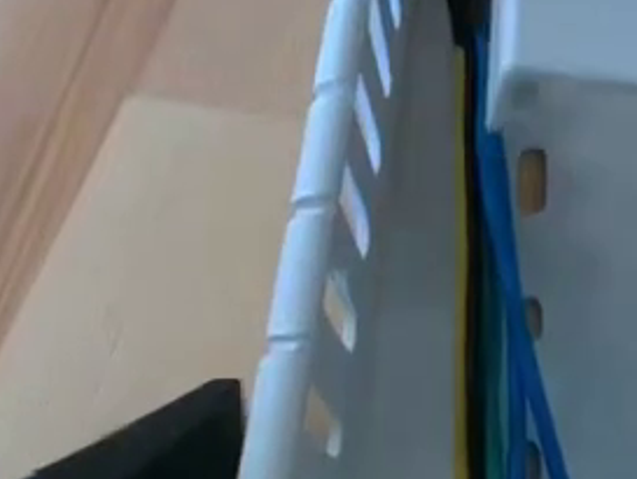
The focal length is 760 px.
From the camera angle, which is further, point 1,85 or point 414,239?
point 1,85

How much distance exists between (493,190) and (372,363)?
3.3 centimetres

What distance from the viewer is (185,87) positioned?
0.144 m

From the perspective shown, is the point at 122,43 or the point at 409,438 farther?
the point at 122,43

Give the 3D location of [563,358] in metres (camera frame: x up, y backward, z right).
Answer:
(-0.018, -0.108, 0.036)

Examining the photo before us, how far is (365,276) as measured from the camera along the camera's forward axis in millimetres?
109

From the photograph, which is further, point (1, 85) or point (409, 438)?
point (1, 85)

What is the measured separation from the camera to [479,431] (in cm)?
10.5

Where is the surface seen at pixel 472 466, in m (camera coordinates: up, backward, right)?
(-0.032, -0.104, 0.022)

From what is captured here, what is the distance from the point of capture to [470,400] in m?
0.107

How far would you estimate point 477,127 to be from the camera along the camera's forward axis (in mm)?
125

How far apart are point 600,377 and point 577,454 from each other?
12mm

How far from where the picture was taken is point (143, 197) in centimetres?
13.5

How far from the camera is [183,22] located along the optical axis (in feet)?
0.493

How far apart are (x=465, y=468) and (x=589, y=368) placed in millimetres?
24

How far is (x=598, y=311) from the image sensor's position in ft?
0.361

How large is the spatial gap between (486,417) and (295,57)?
7.5 centimetres

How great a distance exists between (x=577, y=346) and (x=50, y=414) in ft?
0.266

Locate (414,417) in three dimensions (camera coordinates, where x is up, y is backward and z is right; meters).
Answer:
(-0.026, -0.108, 0.014)

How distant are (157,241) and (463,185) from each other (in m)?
0.052

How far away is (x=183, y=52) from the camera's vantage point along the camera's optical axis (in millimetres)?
147
